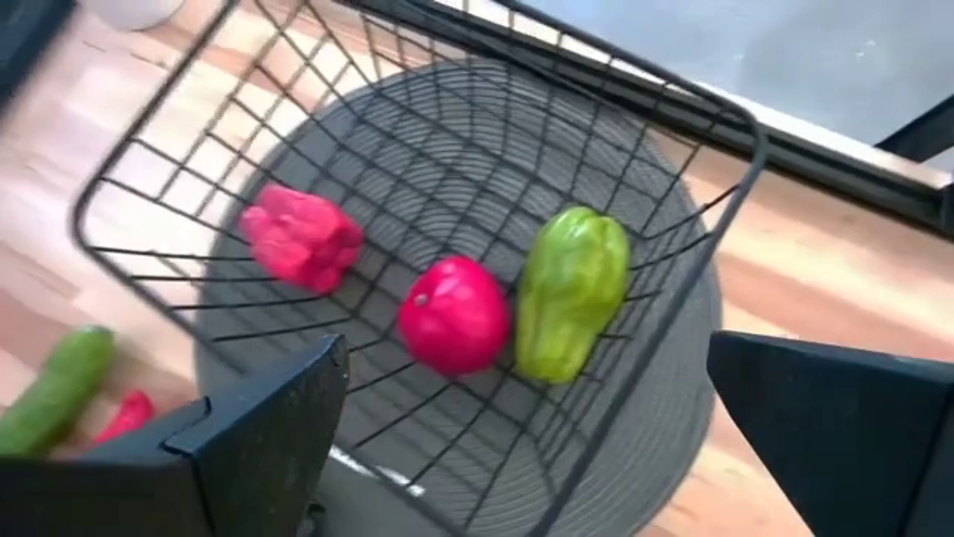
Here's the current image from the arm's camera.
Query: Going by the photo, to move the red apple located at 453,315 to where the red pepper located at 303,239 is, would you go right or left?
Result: left
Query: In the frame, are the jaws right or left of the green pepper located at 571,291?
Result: left
